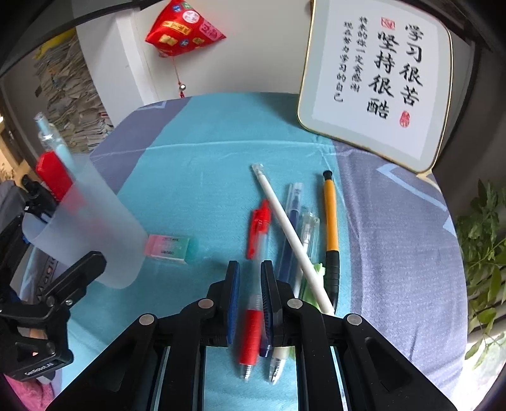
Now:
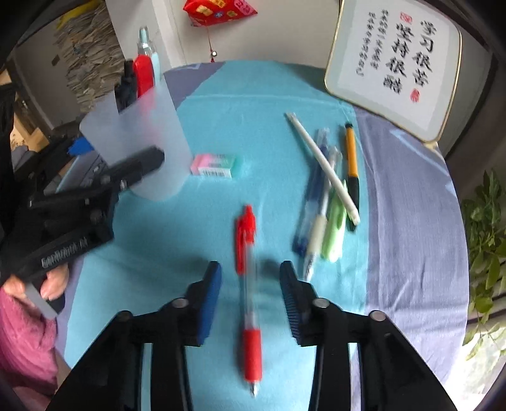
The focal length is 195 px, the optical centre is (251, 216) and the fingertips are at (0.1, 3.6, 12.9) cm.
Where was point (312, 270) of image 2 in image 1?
[280, 373]
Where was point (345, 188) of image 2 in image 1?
[321, 274]
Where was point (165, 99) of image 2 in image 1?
[95, 188]
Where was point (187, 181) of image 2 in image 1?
[144, 266]
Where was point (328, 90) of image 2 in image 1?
[303, 125]
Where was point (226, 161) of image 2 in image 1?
[180, 245]
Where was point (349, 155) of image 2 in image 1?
[328, 218]
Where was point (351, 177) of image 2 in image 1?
[329, 252]
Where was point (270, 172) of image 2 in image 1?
[232, 255]
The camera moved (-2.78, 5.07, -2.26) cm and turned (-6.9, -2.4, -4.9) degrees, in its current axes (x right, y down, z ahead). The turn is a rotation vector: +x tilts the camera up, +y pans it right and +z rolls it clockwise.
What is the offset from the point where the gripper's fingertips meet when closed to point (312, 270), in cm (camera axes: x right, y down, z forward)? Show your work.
In image 1: (280, 373)
Lens distortion: too large to triangulate
Depth ≈ 12.5 cm
Right of the camera ≈ 4.2 cm
Down from the camera ≈ 3.7 cm
Offset = (right, down, depth) - fingertips = (4.2, 3.7, 12.5) - (0.1, 3.6, 12.9) = (4.1, 0.1, -0.4) cm
Would closing now pinch that exact spot? maybe
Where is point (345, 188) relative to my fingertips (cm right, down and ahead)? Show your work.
In image 1: (321, 274)
Lens distortion: too large to triangulate
Depth ≈ 14.7 cm
Right of the camera ≈ 7.8 cm
Down from the camera ≈ -2.3 cm
Offset = (right, down, depth) - fingertips = (7.8, -2.3, 14.7) - (0.1, 3.6, 12.9) = (7.7, -5.9, 1.8) cm
Would closing now pinch that exact spot? no
